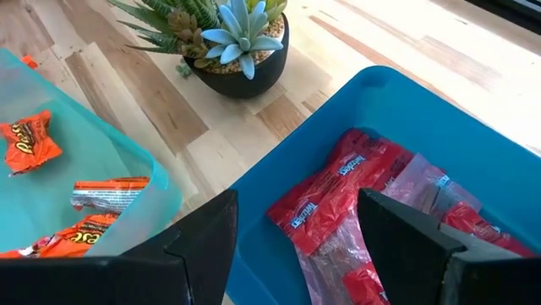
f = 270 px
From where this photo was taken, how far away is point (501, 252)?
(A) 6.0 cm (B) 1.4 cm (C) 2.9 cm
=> A
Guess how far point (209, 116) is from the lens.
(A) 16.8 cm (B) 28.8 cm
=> B
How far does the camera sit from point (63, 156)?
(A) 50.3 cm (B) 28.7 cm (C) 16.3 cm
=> B
